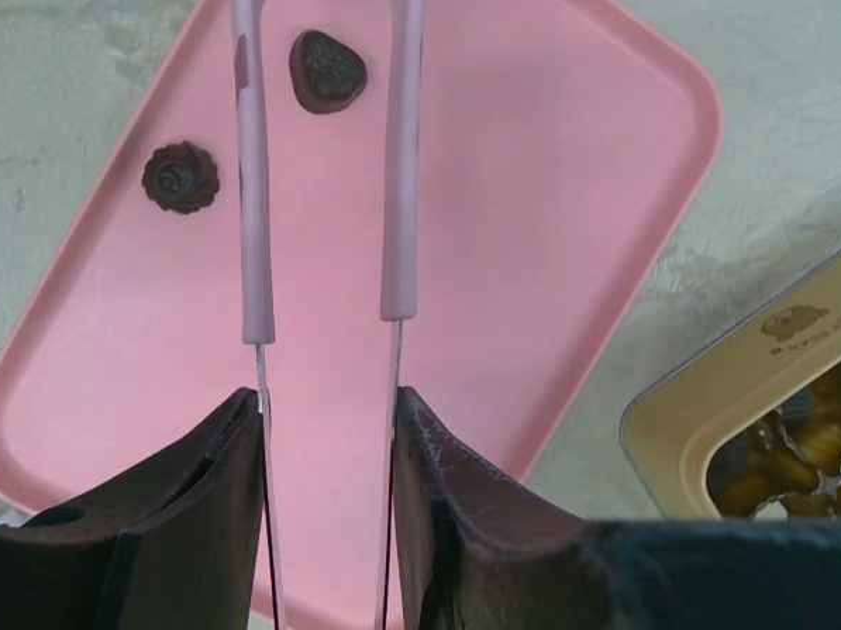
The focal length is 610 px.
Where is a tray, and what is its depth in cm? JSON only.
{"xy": [574, 112], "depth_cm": 26.8}
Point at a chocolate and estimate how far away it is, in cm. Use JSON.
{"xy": [179, 179], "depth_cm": 23.3}
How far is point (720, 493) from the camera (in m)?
0.271
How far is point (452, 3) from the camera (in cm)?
25.5
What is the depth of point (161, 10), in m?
0.241
